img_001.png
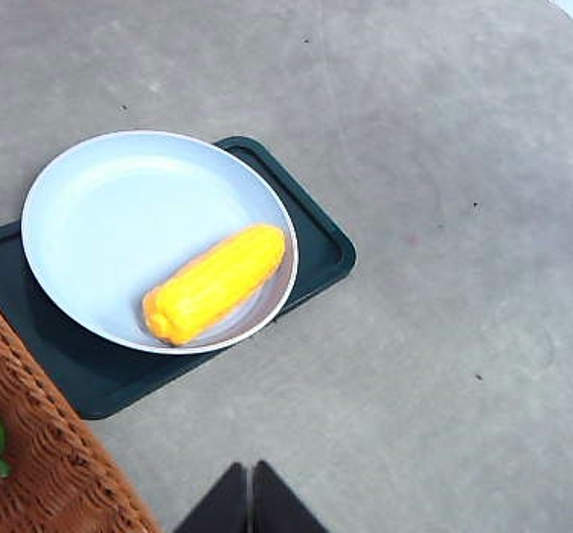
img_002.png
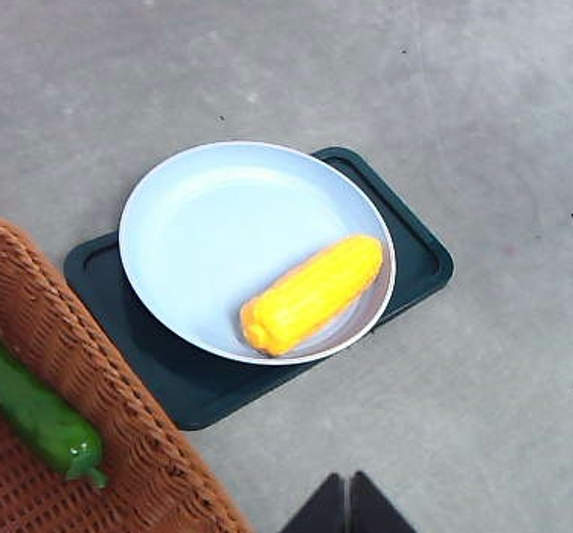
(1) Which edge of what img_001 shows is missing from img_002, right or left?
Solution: right
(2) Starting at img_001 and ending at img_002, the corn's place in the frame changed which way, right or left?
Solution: right
